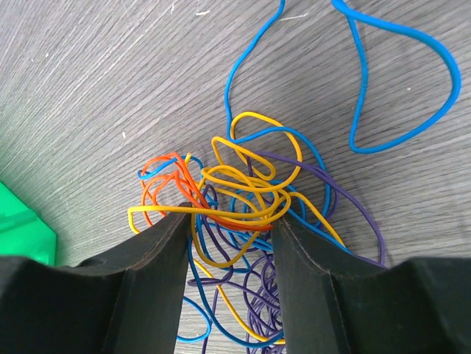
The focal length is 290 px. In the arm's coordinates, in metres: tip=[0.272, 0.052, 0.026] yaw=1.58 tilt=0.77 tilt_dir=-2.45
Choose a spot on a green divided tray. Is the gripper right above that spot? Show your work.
Green divided tray: at (25, 236)
Spot straight below the gripper: (240, 205)
Error right in the picture: about -0.217 m
Error up in the picture: about -0.073 m
Picture right, in the arm's axes = (cos(yaw), sin(yaw)) = (cos(1.58), sin(1.58)) = (-0.009, 1.000)
Picture up, in the arm's axes = (-sin(yaw), cos(yaw)) = (-1.000, -0.009)
Move = error right * picture right + error up * picture up = -0.217 * (-0.009, 1.000) + (-0.073) * (-1.000, -0.009) = (0.075, -0.216) m
Goal = tip + move = (0.272, 0.052) + (0.075, -0.216) = (0.347, -0.164) m
Length of the move = sqrt(0.075^2 + (-0.216)^2) = 0.229 m
Lined up (within 0.02 m)? 0.229 >= 0.02, so no
